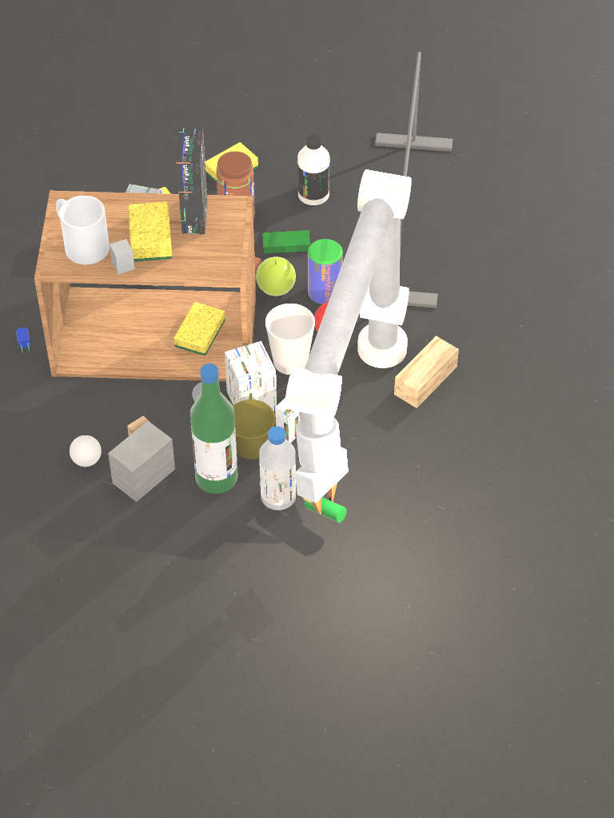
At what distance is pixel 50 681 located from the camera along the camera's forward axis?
301.4 centimetres

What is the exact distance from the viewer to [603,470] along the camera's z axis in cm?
327.9

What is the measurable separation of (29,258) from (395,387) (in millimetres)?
793

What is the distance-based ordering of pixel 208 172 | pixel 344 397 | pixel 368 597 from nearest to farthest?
pixel 368 597, pixel 344 397, pixel 208 172

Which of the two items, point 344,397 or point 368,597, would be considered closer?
point 368,597

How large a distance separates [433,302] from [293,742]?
0.97 m

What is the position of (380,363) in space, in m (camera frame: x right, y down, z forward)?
(0.137, -0.085, 3.412)

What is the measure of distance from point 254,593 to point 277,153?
107.6 centimetres

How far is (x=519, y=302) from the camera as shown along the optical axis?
3.53 metres

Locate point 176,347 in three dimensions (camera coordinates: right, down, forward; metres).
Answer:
(-0.247, -0.117, 3.445)

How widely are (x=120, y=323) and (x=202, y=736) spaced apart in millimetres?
894

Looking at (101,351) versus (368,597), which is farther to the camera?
(101,351)

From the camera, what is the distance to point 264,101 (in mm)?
3882

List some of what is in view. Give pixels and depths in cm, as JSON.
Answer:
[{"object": "block", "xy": [121, 256], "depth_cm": 317.6}, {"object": "box", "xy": [141, 461], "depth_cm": 317.8}]

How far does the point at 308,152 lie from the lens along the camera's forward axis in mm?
3600

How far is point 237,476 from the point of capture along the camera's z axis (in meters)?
3.27

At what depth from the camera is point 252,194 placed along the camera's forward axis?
360.2cm

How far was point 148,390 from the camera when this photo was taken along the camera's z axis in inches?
133.64
